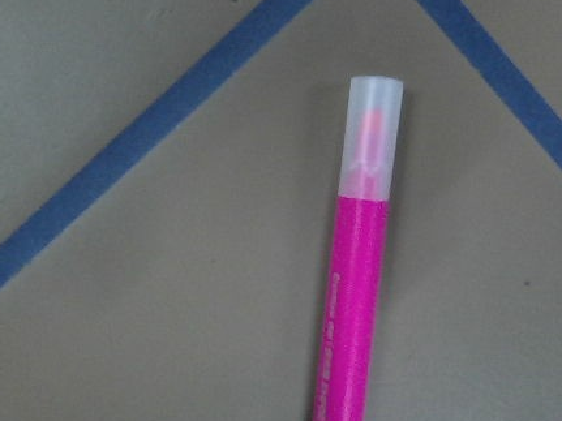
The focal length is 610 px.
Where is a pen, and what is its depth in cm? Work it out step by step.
Pixel: (351, 361)
Opposite edges: (326, 290), (377, 296)
Apparent span = sqrt((377 - 326)^2 + (296 - 290)^2) = 51 px
Actual span: about 1.5 cm
Distance from the camera = focal length * actual span / apparent span = 610 * 1.5 / 51 = 17.9 cm
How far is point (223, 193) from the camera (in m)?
0.19
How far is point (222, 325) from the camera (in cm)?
19.1
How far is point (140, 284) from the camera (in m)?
0.19
